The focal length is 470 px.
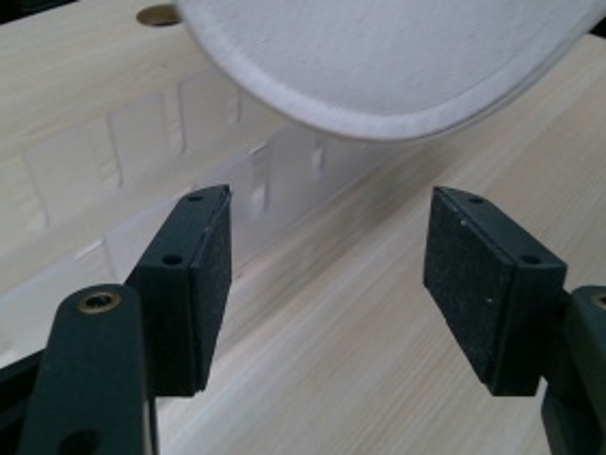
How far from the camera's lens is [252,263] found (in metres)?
0.243

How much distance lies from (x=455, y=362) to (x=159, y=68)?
0.296m

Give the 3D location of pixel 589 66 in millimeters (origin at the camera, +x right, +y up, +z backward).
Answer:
(237, 134, -387)

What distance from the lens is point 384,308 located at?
22.5 cm

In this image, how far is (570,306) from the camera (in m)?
0.075

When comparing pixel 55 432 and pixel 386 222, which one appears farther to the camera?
pixel 386 222

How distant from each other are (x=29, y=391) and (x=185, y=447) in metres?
0.129

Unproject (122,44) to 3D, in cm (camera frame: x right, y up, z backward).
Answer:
(-14.9, 15.0, -38.4)

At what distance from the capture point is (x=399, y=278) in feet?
0.781

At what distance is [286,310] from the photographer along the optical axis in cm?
22.4

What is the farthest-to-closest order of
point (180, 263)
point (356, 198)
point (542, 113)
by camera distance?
point (542, 113), point (356, 198), point (180, 263)

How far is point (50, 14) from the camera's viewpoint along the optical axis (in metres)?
0.418

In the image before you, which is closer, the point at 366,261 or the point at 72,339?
the point at 72,339

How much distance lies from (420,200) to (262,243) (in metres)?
0.098

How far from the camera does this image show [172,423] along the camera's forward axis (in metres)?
0.188

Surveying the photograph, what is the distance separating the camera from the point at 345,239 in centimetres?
25.4

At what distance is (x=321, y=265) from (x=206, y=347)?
16.0cm

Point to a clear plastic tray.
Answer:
[113, 172]
